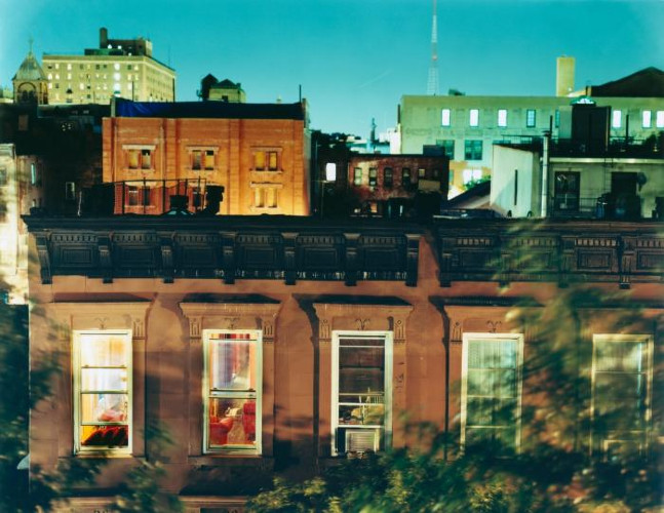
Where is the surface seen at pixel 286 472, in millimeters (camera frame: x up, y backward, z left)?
(-3200, -12969, 669)

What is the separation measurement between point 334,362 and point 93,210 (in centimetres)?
476

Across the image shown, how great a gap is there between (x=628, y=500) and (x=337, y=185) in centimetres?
6036

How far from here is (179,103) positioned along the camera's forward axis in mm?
65688

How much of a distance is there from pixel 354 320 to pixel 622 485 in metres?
4.59

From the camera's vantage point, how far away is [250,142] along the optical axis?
213ft

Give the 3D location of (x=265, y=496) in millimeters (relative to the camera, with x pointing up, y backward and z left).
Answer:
(-3353, -12250, 933)

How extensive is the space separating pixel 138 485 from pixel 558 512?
614cm

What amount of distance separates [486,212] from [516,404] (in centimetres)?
1411

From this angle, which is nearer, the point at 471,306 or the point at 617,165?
the point at 471,306

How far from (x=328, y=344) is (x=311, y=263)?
4.04 feet

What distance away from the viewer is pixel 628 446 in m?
12.9

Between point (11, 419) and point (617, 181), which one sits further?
point (617, 181)

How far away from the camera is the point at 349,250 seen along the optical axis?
12938mm

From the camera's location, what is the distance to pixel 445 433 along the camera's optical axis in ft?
42.3

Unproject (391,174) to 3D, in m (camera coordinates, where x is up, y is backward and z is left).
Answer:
(6.74, -72.31, -4.92)

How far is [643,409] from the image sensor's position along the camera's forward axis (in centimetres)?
1280

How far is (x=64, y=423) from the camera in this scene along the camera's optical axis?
13047 mm

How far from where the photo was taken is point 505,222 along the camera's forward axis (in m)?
12.7

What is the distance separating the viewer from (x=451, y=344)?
1290 cm
